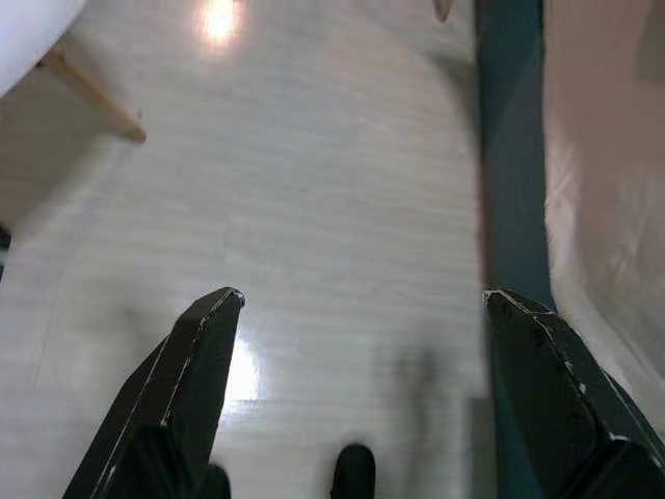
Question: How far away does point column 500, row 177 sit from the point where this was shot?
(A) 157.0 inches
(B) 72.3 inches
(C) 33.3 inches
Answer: (C) 33.3 inches

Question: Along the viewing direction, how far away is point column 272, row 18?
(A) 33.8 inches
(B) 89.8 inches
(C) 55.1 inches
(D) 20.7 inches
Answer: (A) 33.8 inches

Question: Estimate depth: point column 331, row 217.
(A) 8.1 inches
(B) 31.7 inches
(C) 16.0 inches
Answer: (B) 31.7 inches

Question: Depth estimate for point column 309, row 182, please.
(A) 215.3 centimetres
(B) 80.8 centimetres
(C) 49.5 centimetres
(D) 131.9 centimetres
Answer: (B) 80.8 centimetres

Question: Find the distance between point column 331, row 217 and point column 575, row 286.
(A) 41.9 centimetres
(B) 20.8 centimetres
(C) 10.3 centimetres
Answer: (A) 41.9 centimetres

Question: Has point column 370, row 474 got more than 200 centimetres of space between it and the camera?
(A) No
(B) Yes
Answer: (A) No

